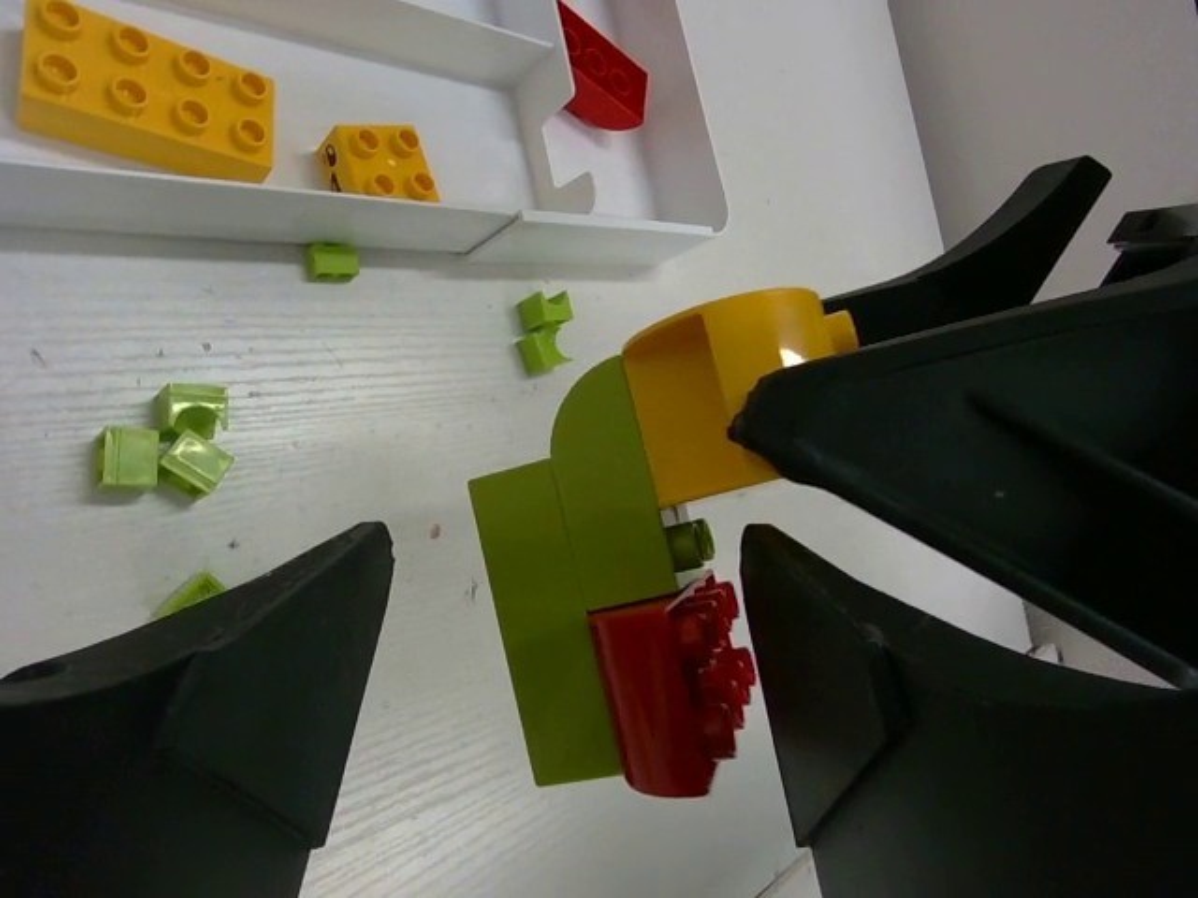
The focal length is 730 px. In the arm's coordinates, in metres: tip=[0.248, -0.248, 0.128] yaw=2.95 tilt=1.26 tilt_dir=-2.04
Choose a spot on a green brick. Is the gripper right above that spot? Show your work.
Green brick: pixel (545, 620)
Where the gripper would land: (574, 539)
Offset right in the picture ≈ -0.007 m
Offset up in the picture ≈ -0.017 m
Picture right, in the arm's axes = (cos(yaw), sin(yaw)) = (cos(2.95), sin(2.95)) = (-0.982, 0.190)
Picture up, in the arm's axes = (-sin(yaw), cos(yaw)) = (-0.190, -0.982)
Move = offset right * picture right + offset up * picture up = -0.007 * (-0.982, 0.190) + (-0.017) * (-0.190, -0.982) = (0.010, 0.015) m
Target = tip + move = (0.248, -0.248) + (0.010, 0.015) = (0.258, -0.233) m
Length of the move = sqrt(0.010^2 + 0.015^2) = 0.018 m
Lined up (within 0.02 m)? 0.018 < 0.02, so yes
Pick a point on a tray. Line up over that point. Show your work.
Tray: pixel (227, 197)
Where the gripper would land: (574, 539)
Offset right in the picture ≈ -0.055 m
Offset up in the picture ≈ 0.105 m
Picture right, in the arm's axes = (cos(yaw), sin(yaw)) = (cos(2.95), sin(2.95)) = (-0.982, 0.190)
Picture up, in the arm's axes = (-sin(yaw), cos(yaw)) = (-0.190, -0.982)
Move = offset right * picture right + offset up * picture up = -0.055 * (-0.982, 0.190) + 0.105 * (-0.190, -0.982) = (0.034, -0.114) m
Target = tip + move = (0.248, -0.248) + (0.034, -0.114) = (0.282, -0.362) m
Length of the move = sqrt(0.034^2 + (-0.114)^2) = 0.119 m
Lined up before the move (within 0.02 m)? 0.119 >= 0.02, so no
